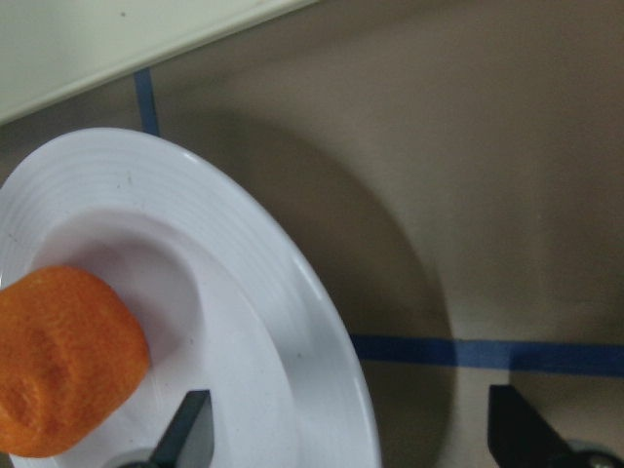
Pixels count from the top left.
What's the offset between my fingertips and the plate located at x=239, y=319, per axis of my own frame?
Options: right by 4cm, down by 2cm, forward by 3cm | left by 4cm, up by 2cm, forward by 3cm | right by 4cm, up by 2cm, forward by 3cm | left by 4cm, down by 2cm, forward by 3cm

left by 4cm, up by 2cm, forward by 3cm

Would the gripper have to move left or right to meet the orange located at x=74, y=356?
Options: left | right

left

